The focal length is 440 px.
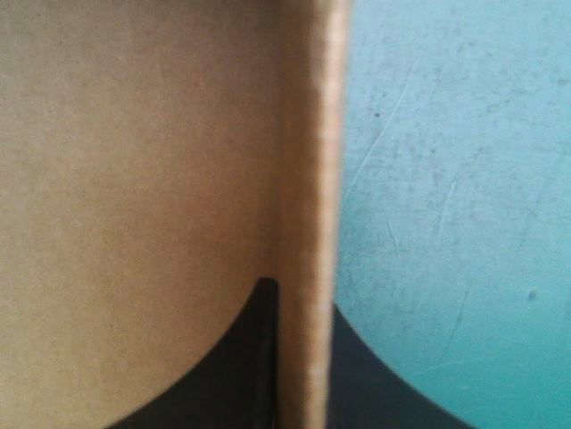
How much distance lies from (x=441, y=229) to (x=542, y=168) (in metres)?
0.06

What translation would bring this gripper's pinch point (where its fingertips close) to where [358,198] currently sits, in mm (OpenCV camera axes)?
(34, -30, 89)

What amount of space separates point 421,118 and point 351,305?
0.10m

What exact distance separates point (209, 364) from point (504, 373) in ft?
0.66

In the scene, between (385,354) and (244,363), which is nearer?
(244,363)

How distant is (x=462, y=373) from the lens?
0.730 feet

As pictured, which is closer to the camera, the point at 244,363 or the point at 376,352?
the point at 244,363

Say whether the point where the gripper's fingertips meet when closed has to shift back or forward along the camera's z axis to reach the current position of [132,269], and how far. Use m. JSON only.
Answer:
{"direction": "forward", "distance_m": 0.067}

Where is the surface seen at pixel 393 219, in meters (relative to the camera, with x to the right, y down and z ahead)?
(0.052, 0.012, 0.213)

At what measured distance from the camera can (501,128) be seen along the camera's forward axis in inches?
8.23

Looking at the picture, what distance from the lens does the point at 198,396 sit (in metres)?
0.07

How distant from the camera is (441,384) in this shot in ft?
0.73

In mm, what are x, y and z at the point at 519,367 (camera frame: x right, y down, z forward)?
(118, 87, 223)

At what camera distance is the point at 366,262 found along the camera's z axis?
0.705ft

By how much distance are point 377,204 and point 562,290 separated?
0.333 feet

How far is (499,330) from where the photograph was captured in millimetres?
220

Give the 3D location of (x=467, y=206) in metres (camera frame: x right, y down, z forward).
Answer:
(0.088, 0.006, 0.213)

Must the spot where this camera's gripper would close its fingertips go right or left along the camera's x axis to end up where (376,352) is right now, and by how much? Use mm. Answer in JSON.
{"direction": "right", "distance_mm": 45}

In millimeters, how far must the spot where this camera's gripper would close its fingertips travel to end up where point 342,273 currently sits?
97

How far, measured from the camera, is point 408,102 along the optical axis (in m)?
0.21

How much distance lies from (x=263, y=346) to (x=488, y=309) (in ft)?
0.57

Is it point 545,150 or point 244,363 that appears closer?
point 244,363

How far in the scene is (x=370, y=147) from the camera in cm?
20.8

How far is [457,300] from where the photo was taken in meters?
0.22

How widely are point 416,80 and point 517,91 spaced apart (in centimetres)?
4.8
